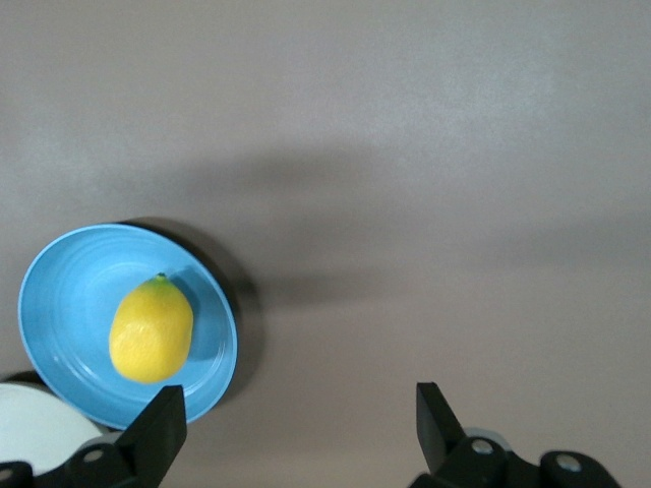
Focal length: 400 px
Input: Is my hand nearer to the blue plate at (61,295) or to the lemon?
Output: The lemon
